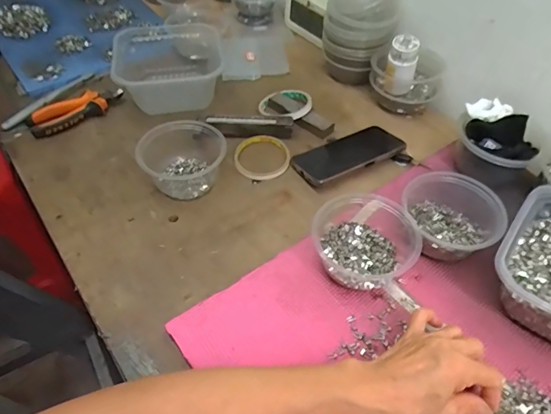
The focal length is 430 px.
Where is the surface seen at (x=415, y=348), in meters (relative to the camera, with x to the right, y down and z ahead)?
(0.124, 0.125, 0.382)

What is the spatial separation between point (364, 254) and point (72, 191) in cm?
39.0

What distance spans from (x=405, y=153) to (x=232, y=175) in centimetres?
25.2

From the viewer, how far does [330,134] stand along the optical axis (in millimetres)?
672

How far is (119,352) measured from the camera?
0.453 metres

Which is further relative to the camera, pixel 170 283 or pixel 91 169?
pixel 91 169

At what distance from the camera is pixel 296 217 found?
570 millimetres

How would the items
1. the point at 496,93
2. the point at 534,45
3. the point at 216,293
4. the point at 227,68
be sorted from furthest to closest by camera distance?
the point at 227,68, the point at 496,93, the point at 534,45, the point at 216,293

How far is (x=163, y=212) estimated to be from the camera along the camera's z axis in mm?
572

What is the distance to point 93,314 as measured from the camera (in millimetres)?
474

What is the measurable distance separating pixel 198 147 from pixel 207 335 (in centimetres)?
29.0

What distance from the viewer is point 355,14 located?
2.195ft

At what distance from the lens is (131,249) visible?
0.535 meters

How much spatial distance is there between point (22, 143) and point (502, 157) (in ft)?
2.222

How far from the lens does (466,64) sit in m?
0.661

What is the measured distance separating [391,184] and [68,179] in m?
0.444

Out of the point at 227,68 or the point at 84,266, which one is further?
the point at 227,68

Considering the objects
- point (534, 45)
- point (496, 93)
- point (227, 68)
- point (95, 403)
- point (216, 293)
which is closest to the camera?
point (95, 403)

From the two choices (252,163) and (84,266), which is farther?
(252,163)

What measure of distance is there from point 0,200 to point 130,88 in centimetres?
51.2

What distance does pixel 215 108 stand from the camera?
0.712 meters

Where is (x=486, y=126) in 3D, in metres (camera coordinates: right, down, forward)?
(0.273, -0.104, 0.560)

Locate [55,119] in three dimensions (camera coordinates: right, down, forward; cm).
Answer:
(-32.7, -13.0, 64.5)
